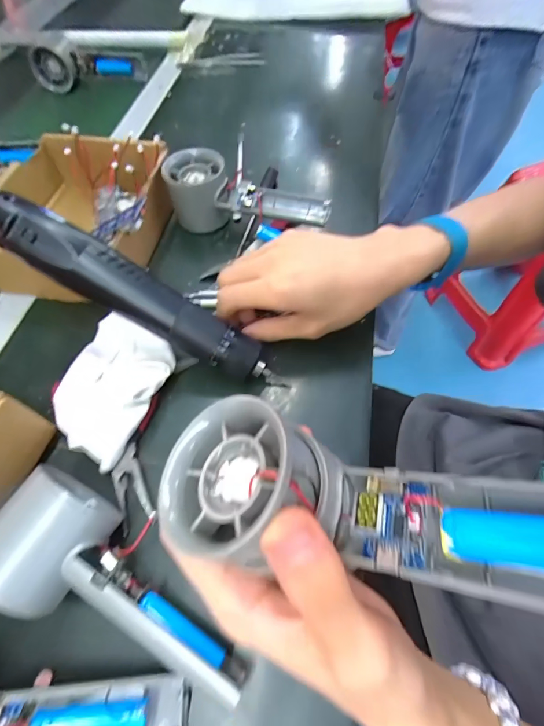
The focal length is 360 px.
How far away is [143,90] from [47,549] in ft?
2.041

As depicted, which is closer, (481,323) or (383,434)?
(383,434)

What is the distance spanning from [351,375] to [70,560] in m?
0.219

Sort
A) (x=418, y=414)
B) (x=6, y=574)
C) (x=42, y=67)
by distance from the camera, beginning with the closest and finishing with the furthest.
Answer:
(x=6, y=574) → (x=418, y=414) → (x=42, y=67)

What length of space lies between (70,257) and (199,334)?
9.5 cm

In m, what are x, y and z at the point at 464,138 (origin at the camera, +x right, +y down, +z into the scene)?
(0.306, -0.357, 0.575)

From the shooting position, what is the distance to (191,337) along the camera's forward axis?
0.255m

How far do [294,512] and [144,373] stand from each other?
190mm

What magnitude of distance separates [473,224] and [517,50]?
16.52 inches

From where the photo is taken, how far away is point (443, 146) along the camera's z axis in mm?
597

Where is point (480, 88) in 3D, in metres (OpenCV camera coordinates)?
(0.302, -0.397, 0.523)

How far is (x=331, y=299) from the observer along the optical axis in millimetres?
254

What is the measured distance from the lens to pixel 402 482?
134 millimetres

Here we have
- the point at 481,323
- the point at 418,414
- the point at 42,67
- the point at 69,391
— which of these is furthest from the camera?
the point at 481,323

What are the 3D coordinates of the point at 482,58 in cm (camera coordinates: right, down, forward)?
(29.0, -42.0, 49.8)

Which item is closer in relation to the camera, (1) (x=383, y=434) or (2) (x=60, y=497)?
(2) (x=60, y=497)

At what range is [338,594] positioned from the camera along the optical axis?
111 mm

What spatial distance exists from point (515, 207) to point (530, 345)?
952 mm

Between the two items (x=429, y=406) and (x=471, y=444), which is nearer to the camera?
(x=471, y=444)

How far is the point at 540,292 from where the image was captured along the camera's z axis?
13.59 inches

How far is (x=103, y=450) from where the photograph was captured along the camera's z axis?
0.790 ft

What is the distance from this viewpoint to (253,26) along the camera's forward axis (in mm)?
635

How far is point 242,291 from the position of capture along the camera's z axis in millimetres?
257
